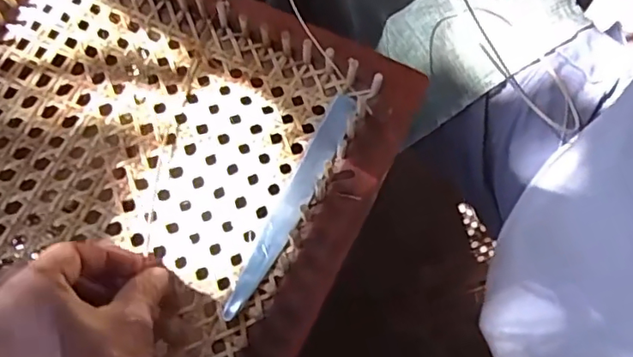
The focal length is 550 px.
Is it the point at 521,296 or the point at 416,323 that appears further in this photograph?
the point at 416,323

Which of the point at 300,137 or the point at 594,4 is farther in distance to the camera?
the point at 594,4

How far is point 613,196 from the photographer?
0.313 meters

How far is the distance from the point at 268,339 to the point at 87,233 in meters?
0.122

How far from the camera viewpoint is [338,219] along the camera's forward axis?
0.324 m

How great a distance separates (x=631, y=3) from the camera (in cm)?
106.4

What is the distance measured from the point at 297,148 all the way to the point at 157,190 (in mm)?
88

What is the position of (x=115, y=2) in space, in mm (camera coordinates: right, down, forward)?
(-135, -118, 368)

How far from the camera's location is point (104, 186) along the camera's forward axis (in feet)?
1.080

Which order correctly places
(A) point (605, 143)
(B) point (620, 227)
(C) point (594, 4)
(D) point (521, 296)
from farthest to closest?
(C) point (594, 4)
(D) point (521, 296)
(A) point (605, 143)
(B) point (620, 227)

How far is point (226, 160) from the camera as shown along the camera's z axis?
334 millimetres

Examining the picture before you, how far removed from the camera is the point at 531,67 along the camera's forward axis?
46.1cm

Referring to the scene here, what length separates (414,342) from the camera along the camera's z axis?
803mm

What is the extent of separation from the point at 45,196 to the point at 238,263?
123 mm

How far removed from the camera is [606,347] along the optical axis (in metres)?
0.278

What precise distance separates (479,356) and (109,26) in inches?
26.52

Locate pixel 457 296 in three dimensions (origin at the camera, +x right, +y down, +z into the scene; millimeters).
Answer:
(217, 181, 846)

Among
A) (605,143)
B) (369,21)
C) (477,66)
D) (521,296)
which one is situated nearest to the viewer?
(605,143)

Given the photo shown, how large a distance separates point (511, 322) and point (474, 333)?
18.08 inches

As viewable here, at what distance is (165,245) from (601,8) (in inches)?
41.67

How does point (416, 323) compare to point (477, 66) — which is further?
point (416, 323)

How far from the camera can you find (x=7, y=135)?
33.9cm

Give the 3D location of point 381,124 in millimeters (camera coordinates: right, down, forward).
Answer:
(40, -34, 340)
